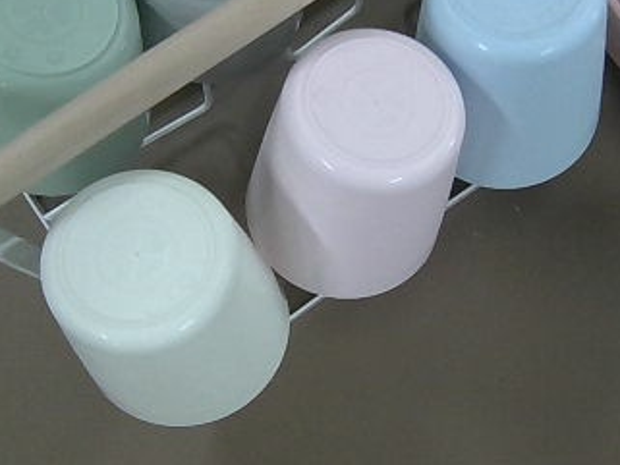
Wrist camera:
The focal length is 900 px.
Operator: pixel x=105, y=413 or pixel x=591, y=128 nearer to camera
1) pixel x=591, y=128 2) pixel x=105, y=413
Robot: 1
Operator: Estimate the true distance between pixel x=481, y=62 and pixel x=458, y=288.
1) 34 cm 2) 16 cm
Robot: 2
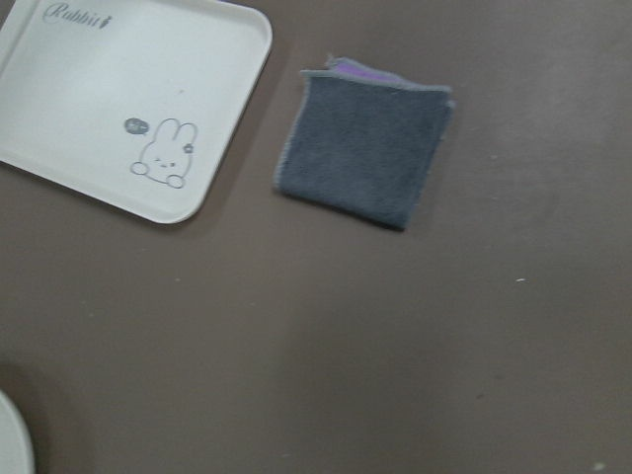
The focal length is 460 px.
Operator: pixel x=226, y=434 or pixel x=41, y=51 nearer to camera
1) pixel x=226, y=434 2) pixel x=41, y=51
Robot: 1
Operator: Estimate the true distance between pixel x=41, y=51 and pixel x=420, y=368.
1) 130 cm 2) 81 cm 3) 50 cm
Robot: 3
